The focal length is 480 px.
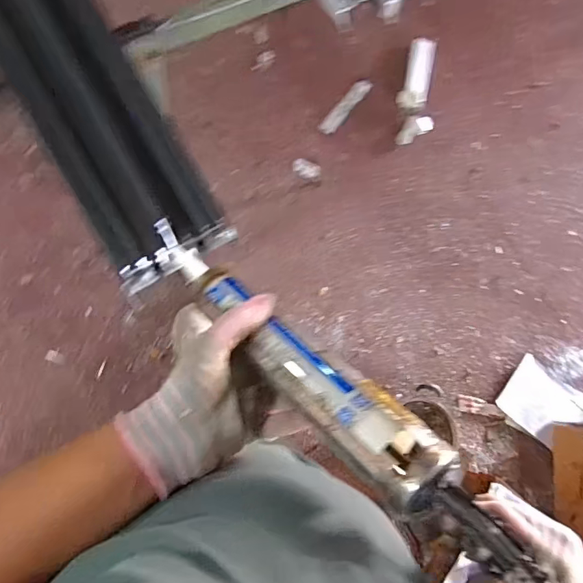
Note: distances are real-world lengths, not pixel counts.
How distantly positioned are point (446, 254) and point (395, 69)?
0.643 m

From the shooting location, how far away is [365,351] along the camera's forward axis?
1480 mm

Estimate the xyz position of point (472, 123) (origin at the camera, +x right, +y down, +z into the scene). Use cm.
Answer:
(61.7, -57.1, 165.0)

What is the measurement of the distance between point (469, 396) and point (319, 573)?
143.0 centimetres

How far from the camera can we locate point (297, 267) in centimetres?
153.3

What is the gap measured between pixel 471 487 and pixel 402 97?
1.245 m

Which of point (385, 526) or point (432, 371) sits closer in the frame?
point (385, 526)

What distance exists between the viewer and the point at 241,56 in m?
1.551

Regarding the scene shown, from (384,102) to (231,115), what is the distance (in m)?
0.522

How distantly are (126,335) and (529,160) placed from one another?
4.852 ft

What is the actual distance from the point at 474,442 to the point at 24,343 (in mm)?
1408

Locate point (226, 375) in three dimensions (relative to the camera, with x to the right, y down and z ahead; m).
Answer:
(-0.047, 0.061, 0.345)

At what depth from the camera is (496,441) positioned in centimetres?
155.3

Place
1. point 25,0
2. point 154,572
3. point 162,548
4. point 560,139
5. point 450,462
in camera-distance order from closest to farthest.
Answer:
point 154,572
point 162,548
point 450,462
point 25,0
point 560,139

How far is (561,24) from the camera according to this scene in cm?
185.1

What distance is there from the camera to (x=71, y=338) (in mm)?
1385

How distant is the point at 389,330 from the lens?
1551 mm

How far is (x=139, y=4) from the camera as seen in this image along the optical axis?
159.0 cm

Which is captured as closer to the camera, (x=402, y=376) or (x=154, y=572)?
(x=154, y=572)

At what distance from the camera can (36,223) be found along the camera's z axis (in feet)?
4.553

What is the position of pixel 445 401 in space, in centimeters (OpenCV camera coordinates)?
(48.1, 34.3, 147.2)

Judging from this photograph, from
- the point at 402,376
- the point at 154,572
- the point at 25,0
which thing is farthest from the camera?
the point at 402,376
